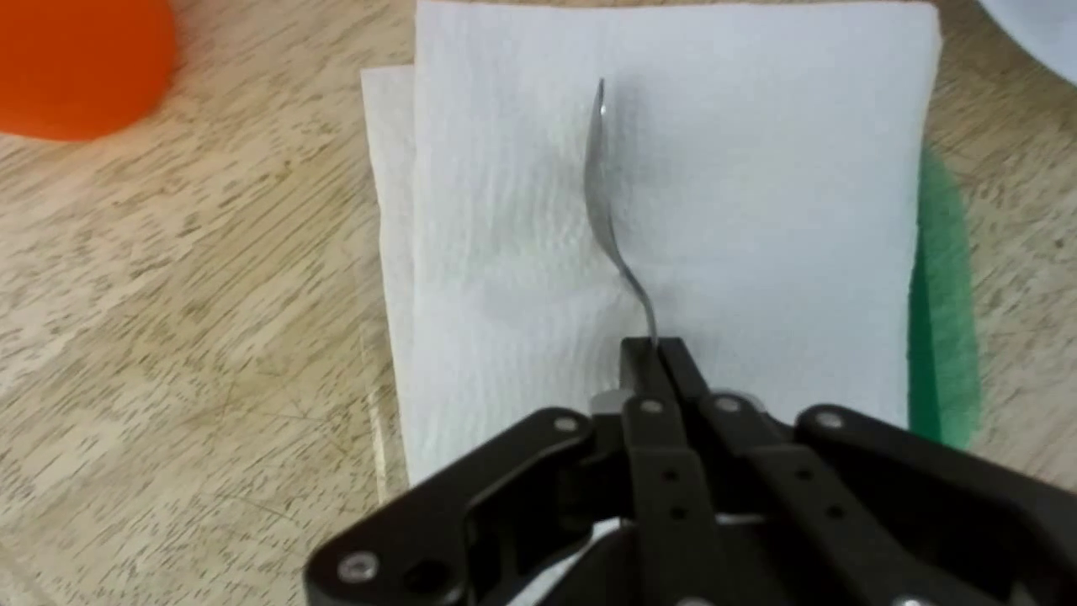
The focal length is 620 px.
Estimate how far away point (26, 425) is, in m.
0.176
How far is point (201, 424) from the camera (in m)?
0.178
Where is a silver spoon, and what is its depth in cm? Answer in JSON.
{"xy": [596, 189], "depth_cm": 17.5}
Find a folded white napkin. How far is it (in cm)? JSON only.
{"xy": [774, 211], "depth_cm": 17.7}
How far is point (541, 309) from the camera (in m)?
0.174
